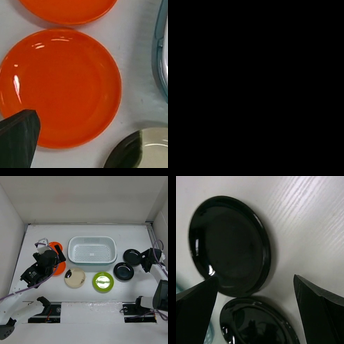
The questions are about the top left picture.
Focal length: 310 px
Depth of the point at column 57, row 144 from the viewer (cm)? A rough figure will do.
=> 38
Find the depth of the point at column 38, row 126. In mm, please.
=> 162
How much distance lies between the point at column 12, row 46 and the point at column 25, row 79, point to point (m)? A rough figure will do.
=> 0.05
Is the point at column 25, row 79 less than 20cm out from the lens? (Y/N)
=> N
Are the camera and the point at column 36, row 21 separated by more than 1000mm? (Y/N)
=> N
